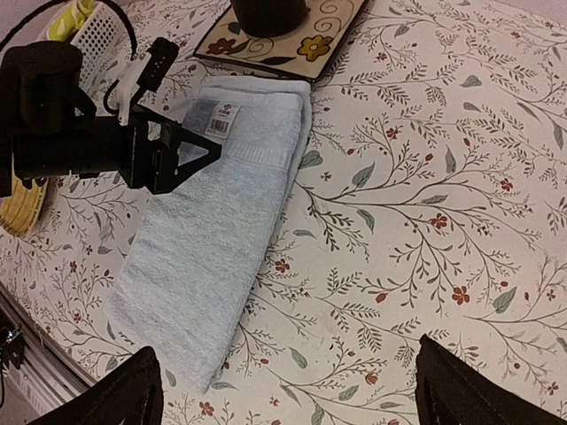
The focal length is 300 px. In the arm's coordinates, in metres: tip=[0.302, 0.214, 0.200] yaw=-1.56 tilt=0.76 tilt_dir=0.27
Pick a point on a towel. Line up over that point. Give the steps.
Towel: at (193, 261)
Where the gripper would land: (338, 320)
Error right in the picture ≈ -0.147 m
Error up in the picture ≈ 0.063 m
Picture right, in the arm's axes = (cos(yaw), sin(yaw)) = (cos(-1.56), sin(-1.56)) = (0.011, -1.000)
Picture up, in the arm's axes = (-sin(yaw), cos(yaw)) = (1.000, 0.011)
Move = error right × picture right + error up × picture up = -0.147 × (0.011, -1.000) + 0.063 × (1.000, 0.011) = (0.061, 0.148) m
Goal = tip + move = (0.302, 0.214) + (0.061, 0.148) = (0.363, 0.362) m
Length of the move = √(0.061² + 0.148²) = 0.160 m
Lined up already (within 0.02 m)? 0.160 ≥ 0.02, so no
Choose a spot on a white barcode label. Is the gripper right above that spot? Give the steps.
White barcode label: at (225, 112)
Where the gripper would land: (338, 320)
Error right in the picture ≈ -0.114 m
Error up in the picture ≈ 0.236 m
Picture right, in the arm's axes = (cos(yaw), sin(yaw)) = (cos(-1.56), sin(-1.56)) = (0.011, -1.000)
Picture up, in the arm's axes = (-sin(yaw), cos(yaw)) = (1.000, 0.011)
Move = error right × picture right + error up × picture up = -0.114 × (0.011, -1.000) + 0.236 × (1.000, 0.011) = (0.235, 0.117) m
Goal = tip + move = (0.302, 0.214) + (0.235, 0.117) = (0.537, 0.331) m
Length of the move = √(0.235² + 0.117²) = 0.263 m
Lined up (within 0.02 m)? 0.263 ≥ 0.02, so no
